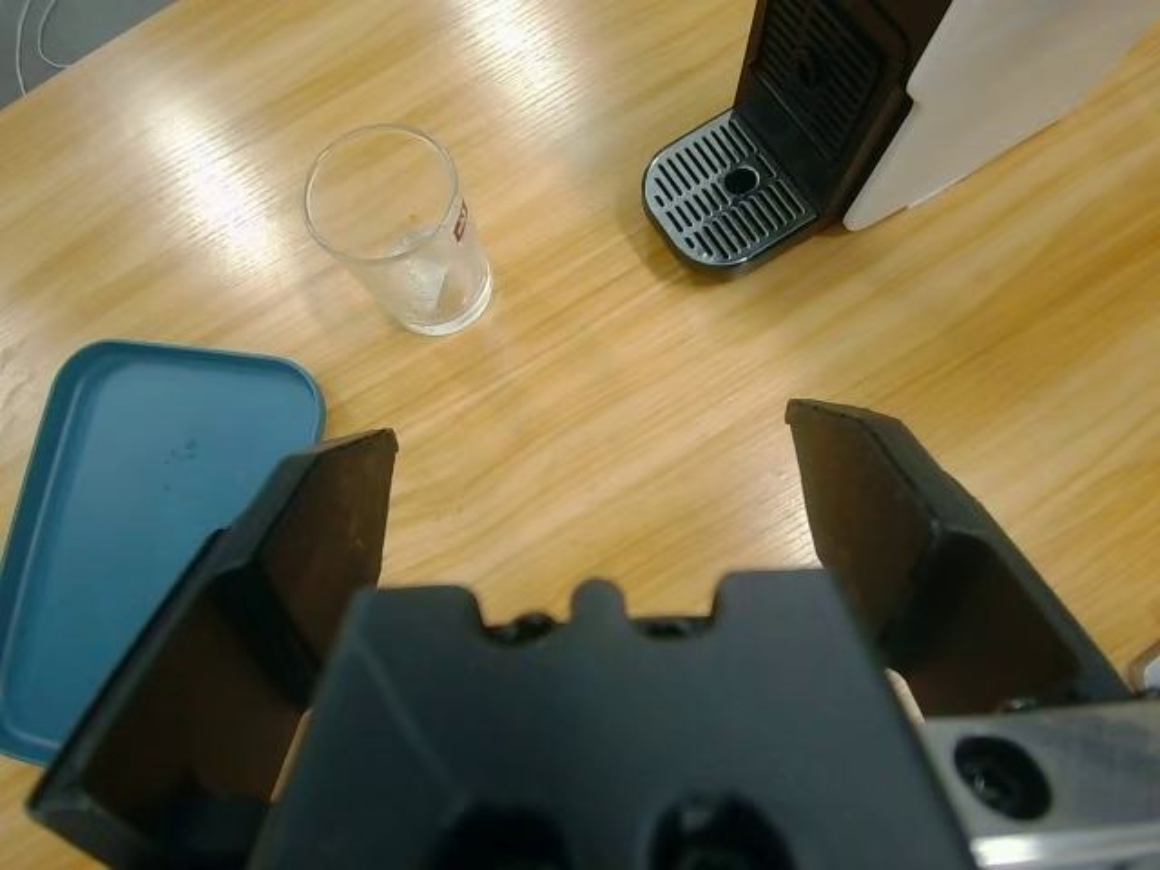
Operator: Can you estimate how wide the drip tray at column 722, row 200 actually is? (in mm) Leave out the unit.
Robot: 75
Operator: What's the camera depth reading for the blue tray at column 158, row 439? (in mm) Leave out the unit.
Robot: 314
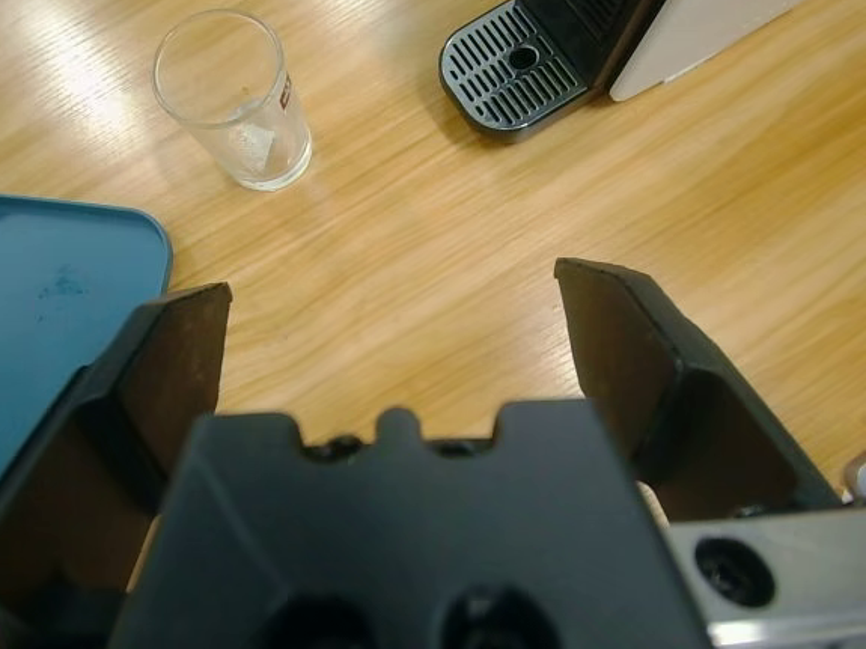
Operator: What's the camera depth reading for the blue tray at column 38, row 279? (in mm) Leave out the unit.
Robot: 311
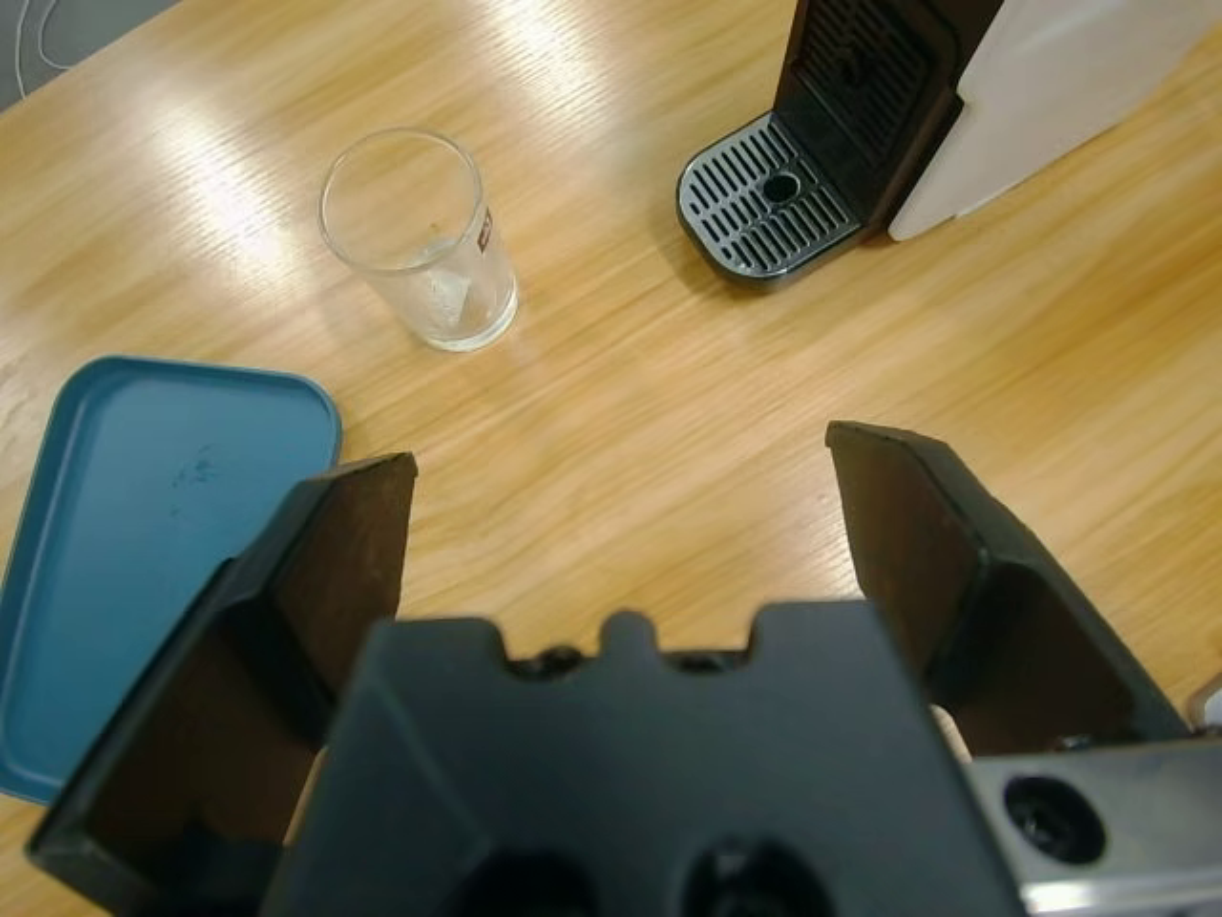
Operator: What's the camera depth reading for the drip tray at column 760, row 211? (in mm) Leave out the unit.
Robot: 297
